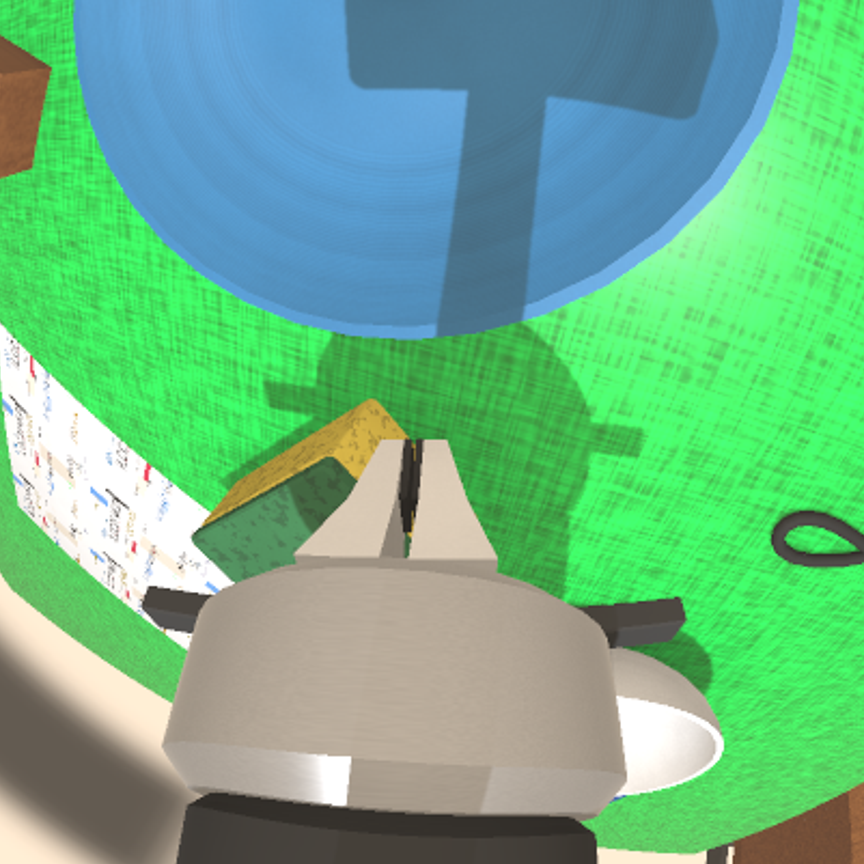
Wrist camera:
**Is the sheet of paper at (x=98, y=492) located on the left relative to the gripper in this image? Return JSON.**
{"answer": true}

**How far ahead along the tool axis is the bowl at (x=432, y=78) from the TCP? Use millimetres. Return JSON.**
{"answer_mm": 37}

**How far is the sheet of paper at (x=98, y=492) beyond where the jaws currently end, along the gripper axis? Use millimetres. Return JSON.**
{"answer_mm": 66}

**What distance is the point at (x=300, y=332) from the camera at? Use millimetres. Return JSON.**
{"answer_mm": 157}

**am I lined up on the point at (x=591, y=220) to within 40mm
Return JSON.**
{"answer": false}

